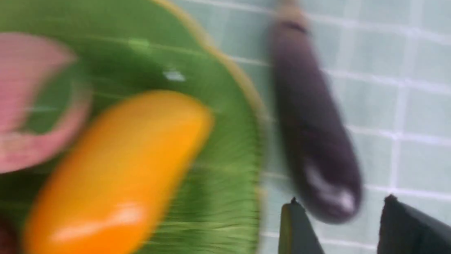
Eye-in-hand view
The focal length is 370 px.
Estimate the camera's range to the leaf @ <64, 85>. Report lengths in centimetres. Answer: 21.5
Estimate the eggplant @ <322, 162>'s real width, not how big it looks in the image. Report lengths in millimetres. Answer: 38
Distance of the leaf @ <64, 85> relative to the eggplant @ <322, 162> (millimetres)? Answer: 163
